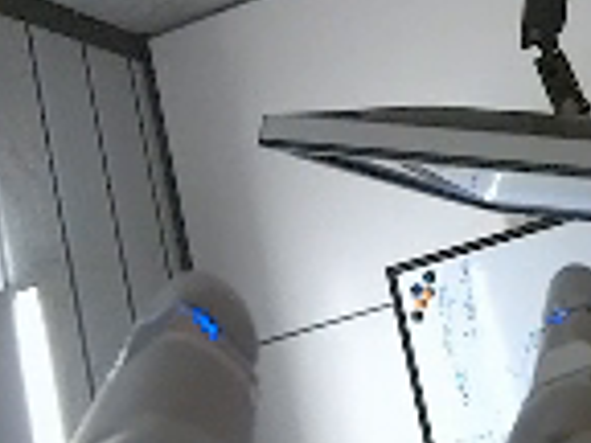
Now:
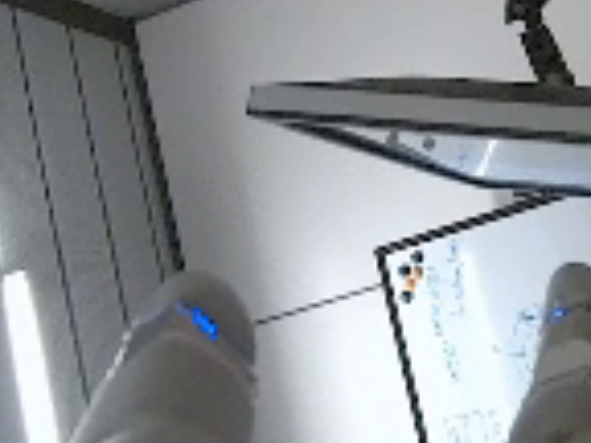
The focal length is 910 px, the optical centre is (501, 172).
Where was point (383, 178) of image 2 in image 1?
[395, 200]
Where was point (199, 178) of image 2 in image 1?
[210, 193]
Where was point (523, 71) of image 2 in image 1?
[539, 100]
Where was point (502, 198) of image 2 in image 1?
[514, 220]
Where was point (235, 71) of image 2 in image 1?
[247, 88]
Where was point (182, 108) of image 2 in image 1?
[194, 123]
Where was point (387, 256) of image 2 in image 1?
[398, 275]
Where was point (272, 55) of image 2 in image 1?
[284, 72]
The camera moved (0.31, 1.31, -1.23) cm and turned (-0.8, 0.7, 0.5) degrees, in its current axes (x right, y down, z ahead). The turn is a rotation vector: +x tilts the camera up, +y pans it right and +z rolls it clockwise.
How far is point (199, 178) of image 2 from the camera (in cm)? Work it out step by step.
Same point in image 1: (210, 193)
Lens distortion: small
Corrected for the turn = (210, 193) rotated by (0.8, -0.7, -0.5) degrees = (198, 183)
Disparity in y = 183 − 178 = 5 px, too small to triangulate
Estimated depth ≈ 249.2 cm
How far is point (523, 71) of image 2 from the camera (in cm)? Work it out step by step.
Same point in image 1: (539, 100)
Lens distortion: small, but non-square pixels can throw off triangulation
Estimated depth ≈ 232.4 cm
